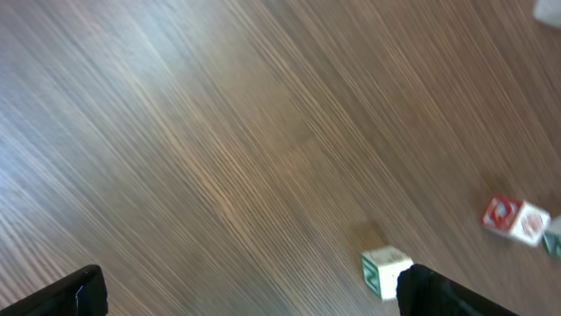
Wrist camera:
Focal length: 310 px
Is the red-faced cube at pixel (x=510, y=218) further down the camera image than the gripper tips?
no

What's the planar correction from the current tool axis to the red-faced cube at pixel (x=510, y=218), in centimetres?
21.5 cm to the right / 7.7 cm down

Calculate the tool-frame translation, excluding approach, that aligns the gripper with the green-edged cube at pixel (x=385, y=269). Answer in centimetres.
10.2 cm to the right / 10.5 cm down

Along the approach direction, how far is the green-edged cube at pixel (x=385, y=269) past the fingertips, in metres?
0.115 m

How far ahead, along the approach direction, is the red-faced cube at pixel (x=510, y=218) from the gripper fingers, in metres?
0.146 m

